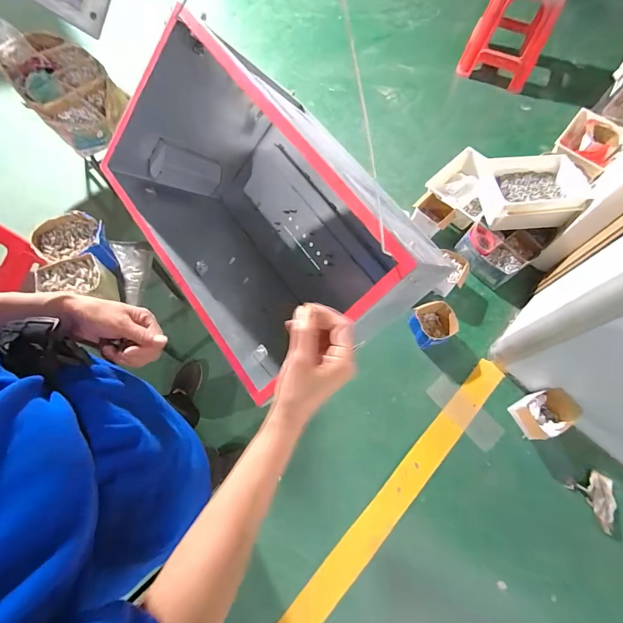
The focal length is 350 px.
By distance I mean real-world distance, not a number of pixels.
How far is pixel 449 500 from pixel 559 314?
0.782 meters

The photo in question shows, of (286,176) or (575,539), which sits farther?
(575,539)

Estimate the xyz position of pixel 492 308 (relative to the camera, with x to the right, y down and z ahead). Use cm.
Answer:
(76.5, -1.4, 146.7)

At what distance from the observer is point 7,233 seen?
122.8cm

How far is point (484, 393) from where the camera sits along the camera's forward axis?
1308 millimetres

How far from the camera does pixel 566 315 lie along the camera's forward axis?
1.017 m

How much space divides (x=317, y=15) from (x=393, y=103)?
32.51 inches

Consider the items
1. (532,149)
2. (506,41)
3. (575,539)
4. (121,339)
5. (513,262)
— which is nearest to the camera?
(121,339)

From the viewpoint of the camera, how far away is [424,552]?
3.972ft

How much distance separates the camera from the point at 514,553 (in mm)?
1147

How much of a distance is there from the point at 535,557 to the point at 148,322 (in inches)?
55.58

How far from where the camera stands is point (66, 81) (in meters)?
1.210

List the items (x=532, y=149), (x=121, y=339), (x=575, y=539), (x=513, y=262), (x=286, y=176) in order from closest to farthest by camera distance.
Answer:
1. (x=121, y=339)
2. (x=286, y=176)
3. (x=575, y=539)
4. (x=513, y=262)
5. (x=532, y=149)

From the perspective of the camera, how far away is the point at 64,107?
1173 mm

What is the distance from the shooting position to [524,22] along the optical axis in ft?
6.688

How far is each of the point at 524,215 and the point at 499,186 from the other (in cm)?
16.2

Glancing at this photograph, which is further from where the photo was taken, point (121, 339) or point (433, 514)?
point (433, 514)

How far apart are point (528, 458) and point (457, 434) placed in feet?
1.026

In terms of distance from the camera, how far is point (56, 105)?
1166 mm

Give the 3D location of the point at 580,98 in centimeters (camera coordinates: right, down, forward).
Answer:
(158.9, -126.0, 204.8)

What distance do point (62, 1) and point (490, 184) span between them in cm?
163.6

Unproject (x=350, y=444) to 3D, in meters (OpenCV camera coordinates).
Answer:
(0.145, 0.490, 1.279)
